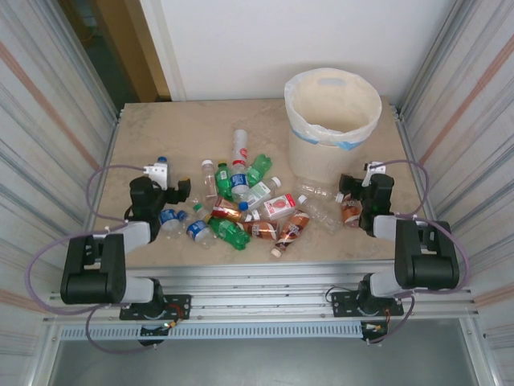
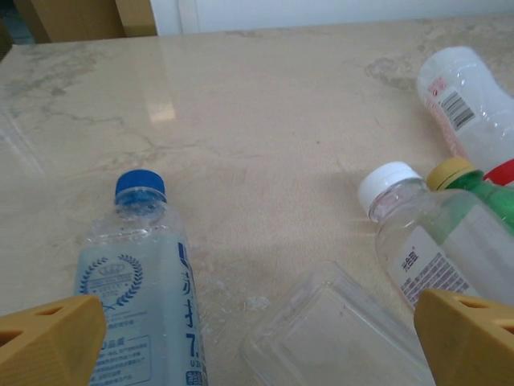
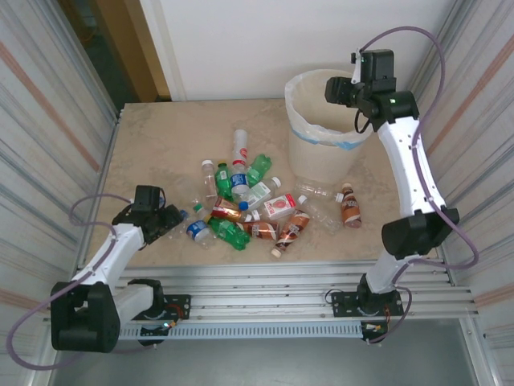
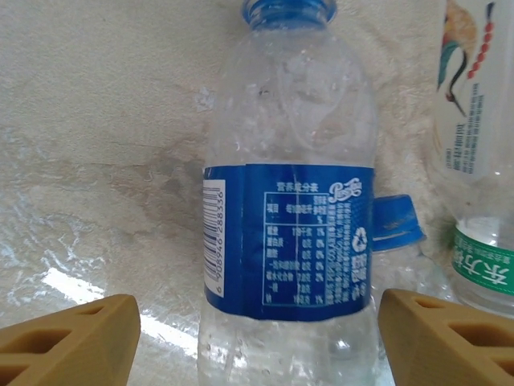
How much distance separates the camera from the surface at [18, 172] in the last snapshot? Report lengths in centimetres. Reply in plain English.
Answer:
The distance from the camera to the surface at [18, 172] in the last snapshot comes out to 11.5 cm.
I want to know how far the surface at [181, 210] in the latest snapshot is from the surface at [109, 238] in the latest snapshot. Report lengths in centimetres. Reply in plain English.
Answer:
Going straight from the surface at [181, 210] in the latest snapshot to the surface at [109, 238] in the latest snapshot covers 3.1 cm.
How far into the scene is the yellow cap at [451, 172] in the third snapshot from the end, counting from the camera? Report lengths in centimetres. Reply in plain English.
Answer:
The yellow cap at [451, 172] in the third snapshot from the end has a depth from the camera of 21.0 cm.
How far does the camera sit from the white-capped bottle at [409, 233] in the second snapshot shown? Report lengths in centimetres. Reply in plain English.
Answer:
Looking through the camera, the white-capped bottle at [409, 233] in the second snapshot shown is about 17.0 cm away.
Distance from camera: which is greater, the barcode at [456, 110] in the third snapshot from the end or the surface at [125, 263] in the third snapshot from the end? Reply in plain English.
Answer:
Of the barcode at [456, 110] in the third snapshot from the end and the surface at [125, 263] in the third snapshot from the end, the one farther from the camera is the barcode at [456, 110] in the third snapshot from the end.
